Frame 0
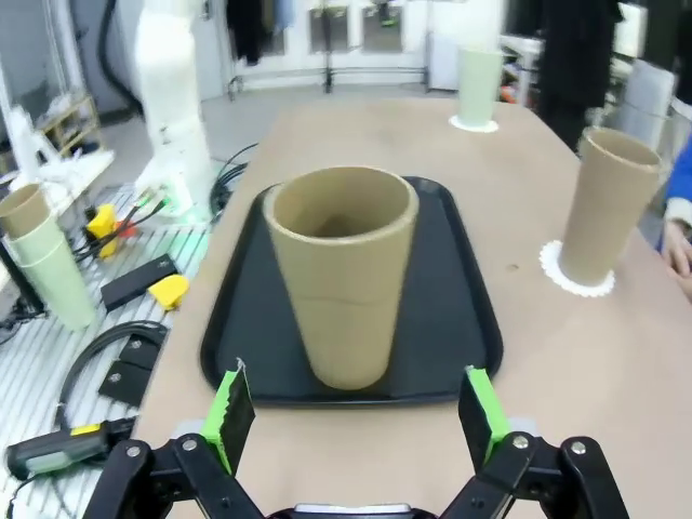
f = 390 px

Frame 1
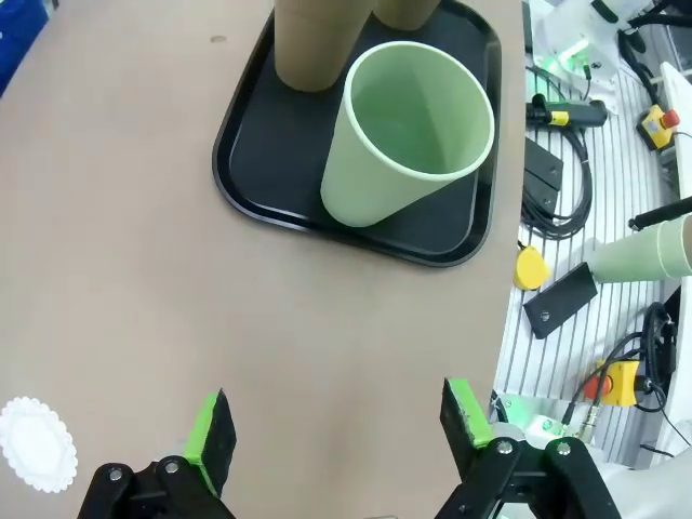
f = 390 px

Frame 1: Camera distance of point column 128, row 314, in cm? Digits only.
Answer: 29.4
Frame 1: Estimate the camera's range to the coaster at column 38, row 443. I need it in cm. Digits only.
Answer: 25.5
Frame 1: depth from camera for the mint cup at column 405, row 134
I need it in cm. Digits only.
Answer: 27.4
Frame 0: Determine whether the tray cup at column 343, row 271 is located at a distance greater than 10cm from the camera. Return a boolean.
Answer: True
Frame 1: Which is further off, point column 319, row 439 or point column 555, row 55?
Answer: point column 555, row 55
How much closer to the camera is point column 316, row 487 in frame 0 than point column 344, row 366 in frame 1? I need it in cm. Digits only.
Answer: 8.1
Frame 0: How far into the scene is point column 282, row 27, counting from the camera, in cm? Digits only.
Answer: 325.7
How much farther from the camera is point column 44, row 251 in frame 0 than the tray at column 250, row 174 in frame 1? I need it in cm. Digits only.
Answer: 11.8
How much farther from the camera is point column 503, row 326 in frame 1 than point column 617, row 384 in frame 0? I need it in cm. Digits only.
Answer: 7.8
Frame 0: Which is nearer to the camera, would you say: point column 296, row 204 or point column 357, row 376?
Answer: point column 296, row 204
